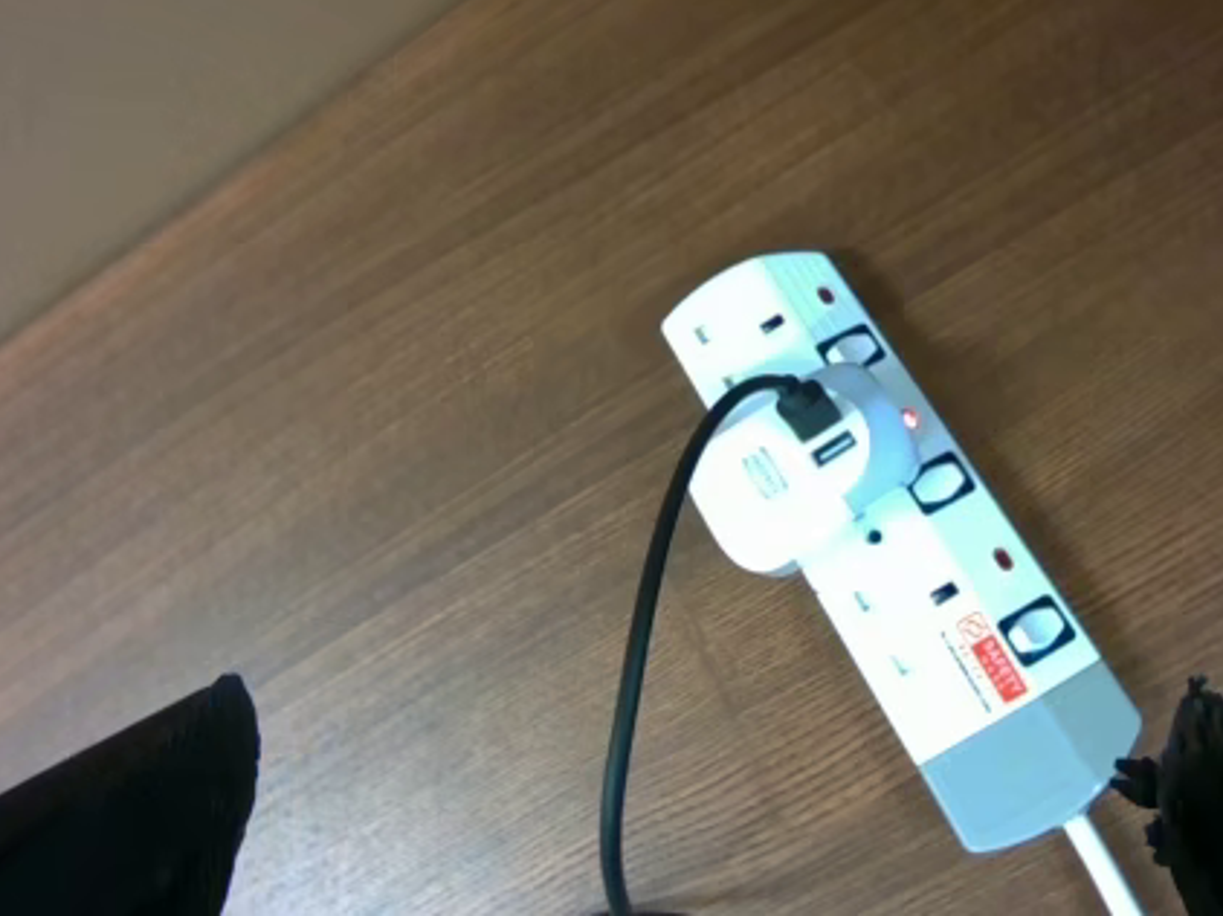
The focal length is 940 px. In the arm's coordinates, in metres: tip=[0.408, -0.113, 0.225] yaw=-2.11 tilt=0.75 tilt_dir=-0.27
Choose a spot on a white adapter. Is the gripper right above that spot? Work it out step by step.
White adapter: pixel (778, 488)
Spot straight below the gripper: (875, 695)
Offset right in the image ≈ -0.024 m
Offset up in the image ≈ 0.059 m
Image right, in the arm's axes = (cos(yaw), sin(yaw)) = (cos(-2.11), sin(-2.11)) = (-0.513, -0.858)
Image up, in the arm's axes = (-sin(yaw), cos(yaw)) = (0.858, -0.513)
Move = offset right × image right + offset up × image up = -0.024 × (-0.513, -0.858) + 0.059 × (0.858, -0.513) = (0.063, -0.010) m
New position = tip + move = (0.408, -0.113) + (0.063, -0.010) = (0.471, -0.123) m
Length of the move = √(0.063² + (-0.010)²) = 0.064 m
Lined up (within 0.02 m)? 0.064 ≥ 0.02, so no
